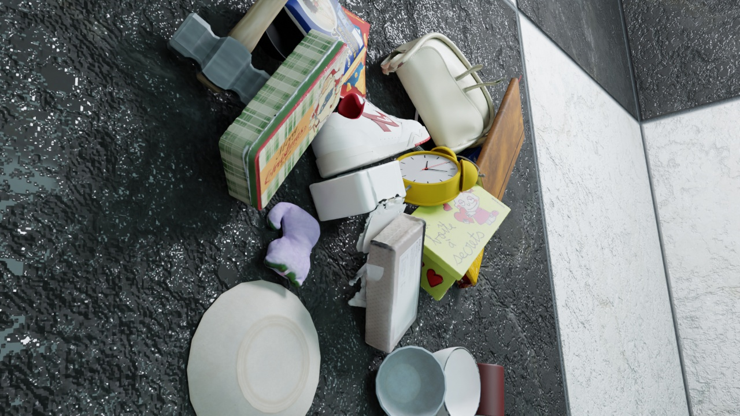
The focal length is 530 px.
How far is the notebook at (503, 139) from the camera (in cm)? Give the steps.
Endpoints: (518, 80), (481, 180)
Actual span ≈ 20.6 cm
Span in pixels = √((518 - 481)² + (180 - 80)²) = 107 px
Depth = focal length × actual span / span in pixels = 530 × 20.6 / 107 = 102.0 cm
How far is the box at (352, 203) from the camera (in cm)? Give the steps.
Endpoints: (318, 218), (406, 193)
Actual span ≈ 12.6 cm
Span in pixels = √((406 - 318)² + (218 - 193)²) = 91 px
Depth = focal length × actual span / span in pixels = 530 × 12.6 / 91 = 73.4 cm
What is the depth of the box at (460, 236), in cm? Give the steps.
Endpoints: (493, 195), (421, 287)
Actual span ≈ 19.0 cm
Span in pixels = √((493 - 421)² + (287 - 195)²) = 117 px
Depth = focal length × actual span / span in pixels = 530 × 19.0 / 117 = 86.1 cm
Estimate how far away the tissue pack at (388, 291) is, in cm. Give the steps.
Endpoints: (400, 214), (387, 353)
Actual span ≈ 19.4 cm
Span in pixels = √((400 - 387)² + (353 - 214)²) = 140 px
Depth = focal length × actual span / span in pixels = 530 × 19.4 / 140 = 73.4 cm
